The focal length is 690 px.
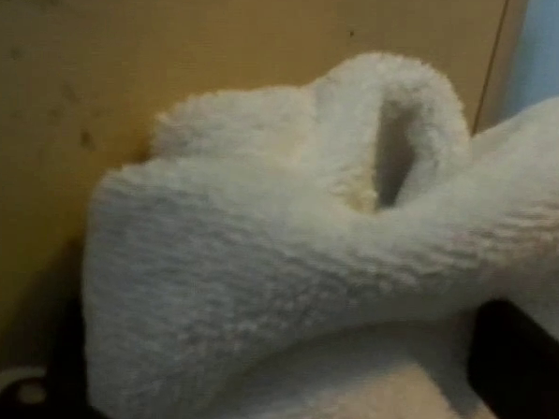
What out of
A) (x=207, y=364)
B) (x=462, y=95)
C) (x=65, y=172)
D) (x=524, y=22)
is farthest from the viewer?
(x=524, y=22)

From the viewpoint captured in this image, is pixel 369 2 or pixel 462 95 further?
pixel 462 95

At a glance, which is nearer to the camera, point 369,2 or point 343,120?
point 343,120

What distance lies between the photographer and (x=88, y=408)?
106 mm

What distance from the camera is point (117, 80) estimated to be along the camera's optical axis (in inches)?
5.67

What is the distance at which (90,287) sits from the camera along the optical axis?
12.2cm

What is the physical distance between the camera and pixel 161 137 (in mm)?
153

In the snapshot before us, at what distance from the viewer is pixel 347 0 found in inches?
9.01

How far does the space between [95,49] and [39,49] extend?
0.015 m

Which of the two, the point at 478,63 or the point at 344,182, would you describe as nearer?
the point at 344,182

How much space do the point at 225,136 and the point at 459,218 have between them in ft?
0.161

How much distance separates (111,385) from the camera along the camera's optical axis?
0.380ft

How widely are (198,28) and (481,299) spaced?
8.7cm

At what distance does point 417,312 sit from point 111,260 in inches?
2.27

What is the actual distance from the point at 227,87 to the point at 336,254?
0.254ft

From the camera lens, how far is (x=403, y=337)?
5.69 inches

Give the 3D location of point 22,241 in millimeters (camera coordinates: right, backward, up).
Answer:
(-51, -130, -6)

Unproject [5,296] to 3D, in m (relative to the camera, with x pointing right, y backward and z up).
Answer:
(-0.054, -0.128, -0.017)

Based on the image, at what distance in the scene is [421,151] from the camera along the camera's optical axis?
0.173 metres

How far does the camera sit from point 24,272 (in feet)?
0.433

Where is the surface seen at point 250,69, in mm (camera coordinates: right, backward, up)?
(-8, -189, 38)

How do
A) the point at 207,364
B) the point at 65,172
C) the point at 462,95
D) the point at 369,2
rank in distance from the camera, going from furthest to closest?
1. the point at 462,95
2. the point at 369,2
3. the point at 65,172
4. the point at 207,364

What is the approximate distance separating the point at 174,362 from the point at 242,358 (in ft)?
0.039
